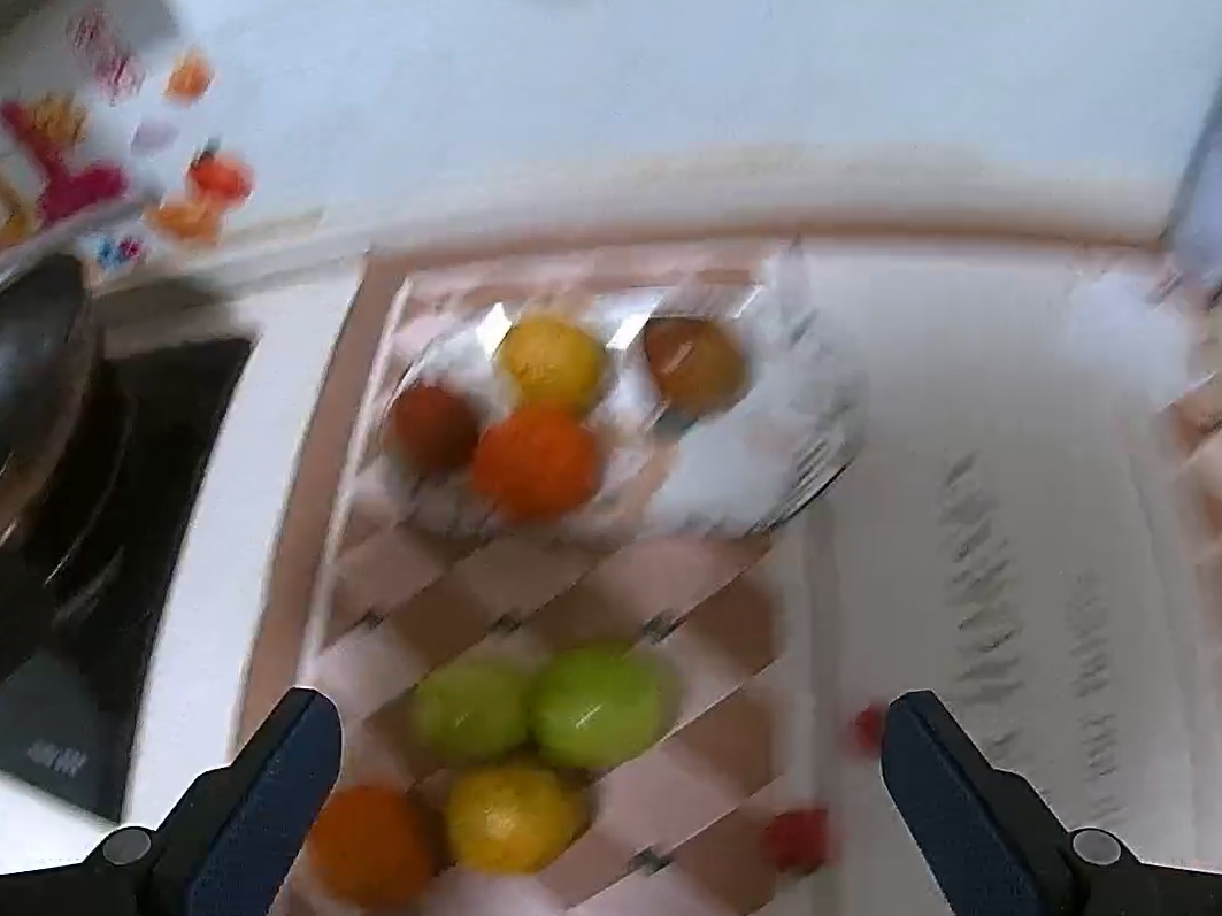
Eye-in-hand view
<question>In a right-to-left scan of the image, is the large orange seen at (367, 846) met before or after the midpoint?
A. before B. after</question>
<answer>B</answer>
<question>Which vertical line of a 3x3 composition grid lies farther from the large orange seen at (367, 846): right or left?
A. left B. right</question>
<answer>B</answer>
